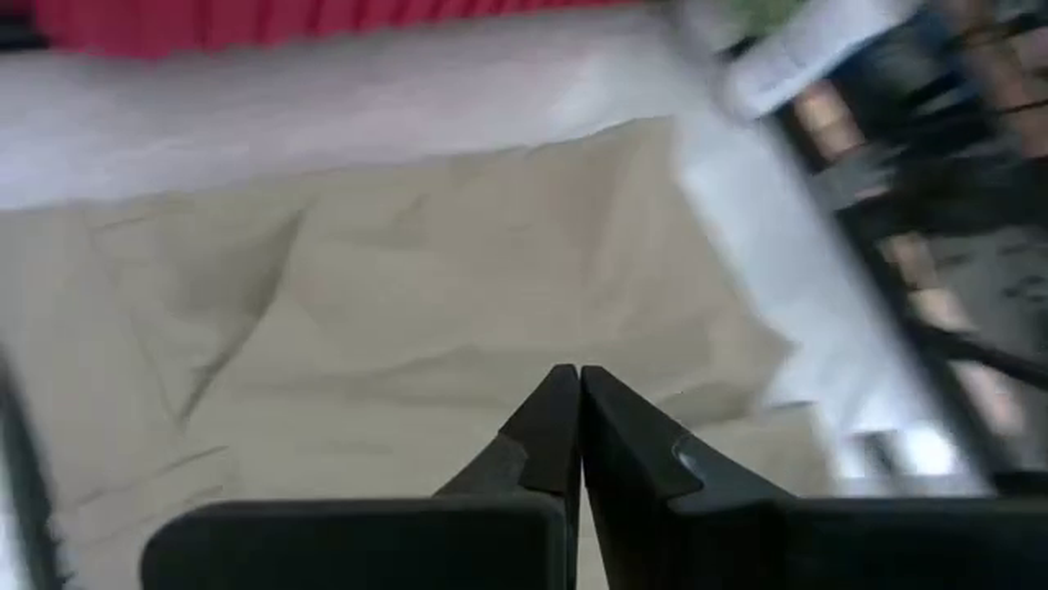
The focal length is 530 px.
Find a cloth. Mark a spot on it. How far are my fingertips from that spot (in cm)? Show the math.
Where the fingertips would meet: pixel (577, 393), depth ~ 11.0 cm
Cloth: pixel (285, 336), depth ~ 29.0 cm
Forward = object depth - fingertip depth = 29.0 - 11.0 = 18.0 cm
Right of the fingertips ~ -14.3 cm
Down from the fingertips ~ 0.1 cm
Total distance = sqrt(forward**2 + right**2 + down**2) = sqrt(18.0**2 + (-14.3)**2 + 0.1**2) = 23.0 cm
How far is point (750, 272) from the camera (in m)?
0.56
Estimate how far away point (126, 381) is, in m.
0.25
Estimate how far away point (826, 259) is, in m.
0.65
